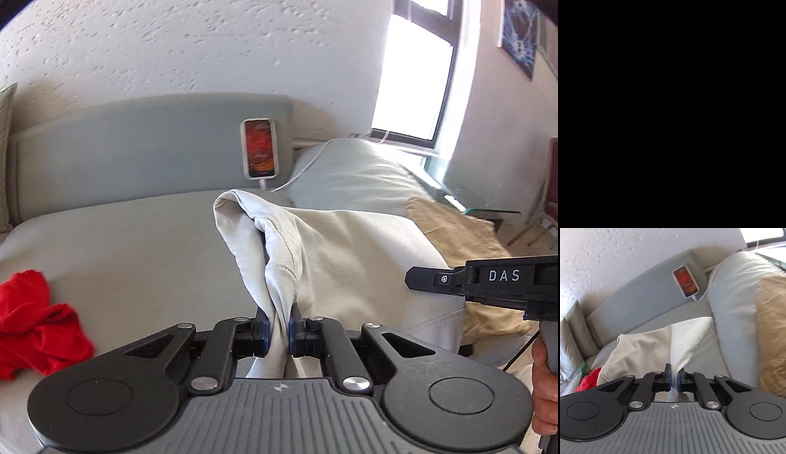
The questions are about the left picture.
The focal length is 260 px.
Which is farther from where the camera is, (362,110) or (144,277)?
(362,110)

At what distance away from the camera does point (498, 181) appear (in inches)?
47.99

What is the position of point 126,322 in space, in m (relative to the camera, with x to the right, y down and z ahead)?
(-0.212, 0.104, 0.295)

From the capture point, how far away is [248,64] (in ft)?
2.091

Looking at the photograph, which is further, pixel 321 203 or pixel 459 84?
pixel 459 84

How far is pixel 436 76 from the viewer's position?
2.845ft

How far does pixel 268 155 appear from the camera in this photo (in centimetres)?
65.3

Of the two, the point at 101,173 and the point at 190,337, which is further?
the point at 101,173

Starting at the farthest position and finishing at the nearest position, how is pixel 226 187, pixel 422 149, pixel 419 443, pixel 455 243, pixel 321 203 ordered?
pixel 422 149, pixel 226 187, pixel 321 203, pixel 455 243, pixel 419 443

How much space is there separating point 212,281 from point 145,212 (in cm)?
28.7

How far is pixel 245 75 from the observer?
0.657m

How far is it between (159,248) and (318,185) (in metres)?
0.381

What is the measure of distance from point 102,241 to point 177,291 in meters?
0.240

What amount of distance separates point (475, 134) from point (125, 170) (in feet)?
4.940

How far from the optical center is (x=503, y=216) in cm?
73.1

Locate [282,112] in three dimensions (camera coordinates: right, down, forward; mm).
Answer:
(0, -367, 651)

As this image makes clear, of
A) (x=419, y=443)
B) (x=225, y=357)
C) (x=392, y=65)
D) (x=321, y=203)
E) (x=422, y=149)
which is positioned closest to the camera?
(x=419, y=443)

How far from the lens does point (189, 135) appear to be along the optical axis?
0.604m

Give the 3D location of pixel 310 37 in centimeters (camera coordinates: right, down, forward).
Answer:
(8.8, -64.8, 61.3)

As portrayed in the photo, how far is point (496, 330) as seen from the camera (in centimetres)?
23.3

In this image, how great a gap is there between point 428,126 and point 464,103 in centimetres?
23.6

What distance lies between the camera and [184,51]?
562mm
